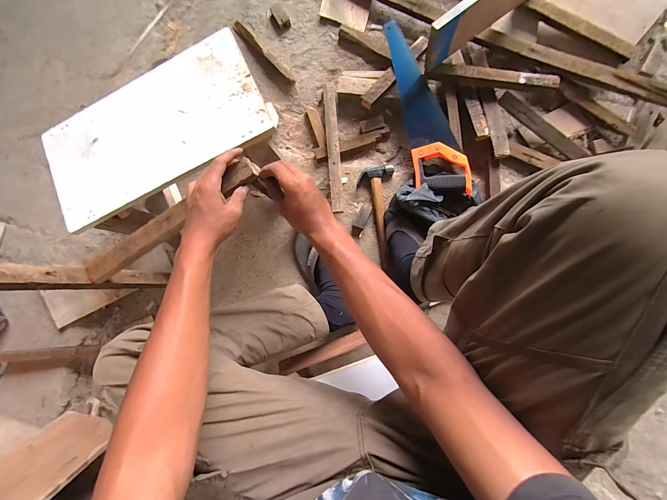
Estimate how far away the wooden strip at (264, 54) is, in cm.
75.3
